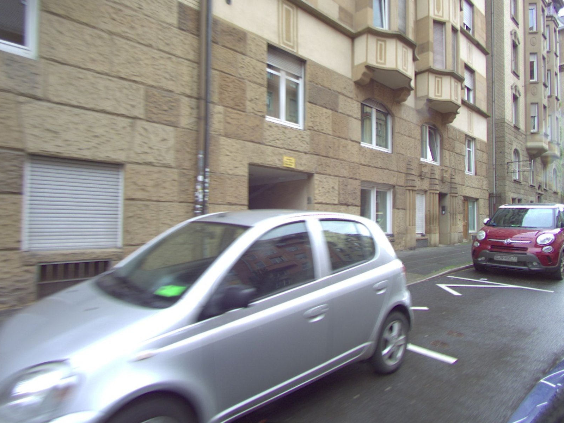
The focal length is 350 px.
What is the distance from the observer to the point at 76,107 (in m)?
5.42

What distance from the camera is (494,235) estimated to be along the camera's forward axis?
325 inches

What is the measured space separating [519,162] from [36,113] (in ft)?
83.8

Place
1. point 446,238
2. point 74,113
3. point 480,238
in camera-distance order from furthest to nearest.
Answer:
point 446,238 → point 480,238 → point 74,113

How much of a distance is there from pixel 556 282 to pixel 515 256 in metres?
0.82

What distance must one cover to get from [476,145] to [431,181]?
17.9ft

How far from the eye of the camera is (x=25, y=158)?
4957 millimetres

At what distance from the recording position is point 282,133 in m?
8.42

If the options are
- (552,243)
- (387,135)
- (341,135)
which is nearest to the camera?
(552,243)

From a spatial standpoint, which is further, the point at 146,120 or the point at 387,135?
the point at 387,135

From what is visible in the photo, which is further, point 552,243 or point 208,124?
point 552,243

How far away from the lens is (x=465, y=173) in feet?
52.8

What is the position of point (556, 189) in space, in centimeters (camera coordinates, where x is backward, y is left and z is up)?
(-2831, -2155, 170)

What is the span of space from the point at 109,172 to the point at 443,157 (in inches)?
519

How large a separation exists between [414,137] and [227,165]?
327 inches

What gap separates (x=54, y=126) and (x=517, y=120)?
83.8 feet

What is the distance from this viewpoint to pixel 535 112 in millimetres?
23469

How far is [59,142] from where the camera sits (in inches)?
206

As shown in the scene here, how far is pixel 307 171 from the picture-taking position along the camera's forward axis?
30.5 feet

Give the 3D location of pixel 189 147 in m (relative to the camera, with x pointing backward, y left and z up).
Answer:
(-6.74, 1.80, 1.20)

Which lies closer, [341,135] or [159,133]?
[159,133]

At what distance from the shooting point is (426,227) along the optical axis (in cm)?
1372

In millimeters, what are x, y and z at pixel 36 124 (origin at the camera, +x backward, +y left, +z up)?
(-5011, 3617, 1228)
